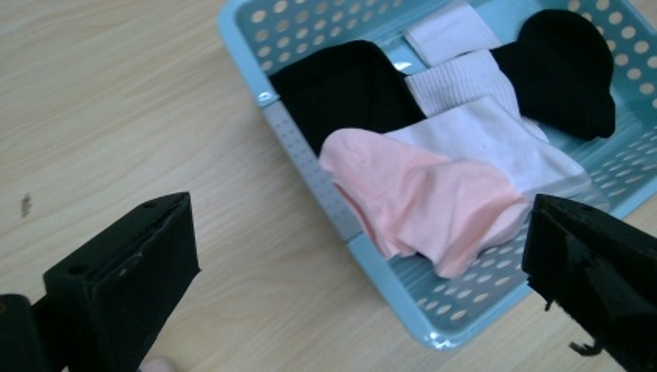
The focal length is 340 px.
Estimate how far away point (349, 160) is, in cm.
22.9
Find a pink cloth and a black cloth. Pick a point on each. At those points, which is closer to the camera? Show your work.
Pink cloth: at (439, 206), depth ≈ 21.7 cm
Black cloth: at (341, 89), depth ≈ 26.0 cm
Depths: 21.7 < 26.0
Answer: pink cloth
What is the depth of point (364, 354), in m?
0.225
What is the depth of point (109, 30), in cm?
26.5
